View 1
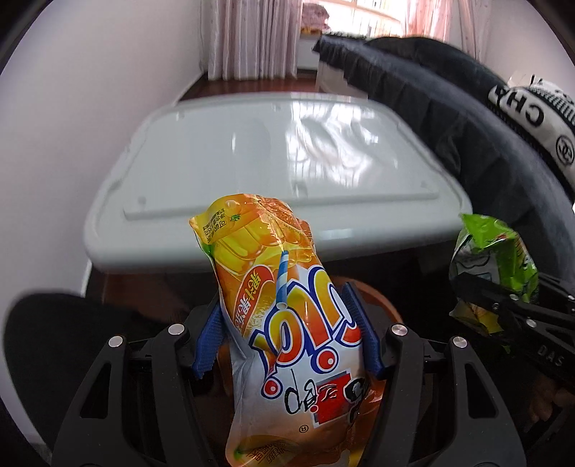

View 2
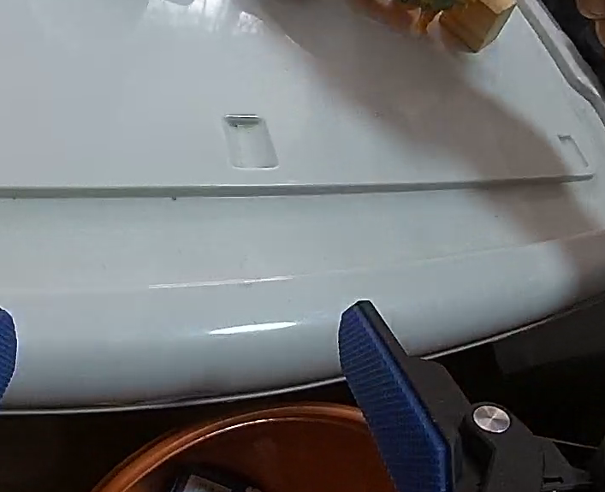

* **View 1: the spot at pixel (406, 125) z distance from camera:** 46.0 centimetres
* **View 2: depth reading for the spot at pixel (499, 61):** 32.8 centimetres
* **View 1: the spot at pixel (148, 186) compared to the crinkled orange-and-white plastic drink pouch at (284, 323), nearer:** The crinkled orange-and-white plastic drink pouch at (284, 323)
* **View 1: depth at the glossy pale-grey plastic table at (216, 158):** 32.5 centimetres
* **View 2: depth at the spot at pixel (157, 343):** 15.4 centimetres
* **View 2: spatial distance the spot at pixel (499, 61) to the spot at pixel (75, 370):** 31.8 centimetres
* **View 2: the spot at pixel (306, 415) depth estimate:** 25.9 centimetres
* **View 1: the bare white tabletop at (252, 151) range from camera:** 34.2 centimetres
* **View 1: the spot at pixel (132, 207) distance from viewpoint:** 25.5 centimetres
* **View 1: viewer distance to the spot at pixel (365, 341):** 7.4 centimetres
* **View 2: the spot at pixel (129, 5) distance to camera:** 21.8 centimetres
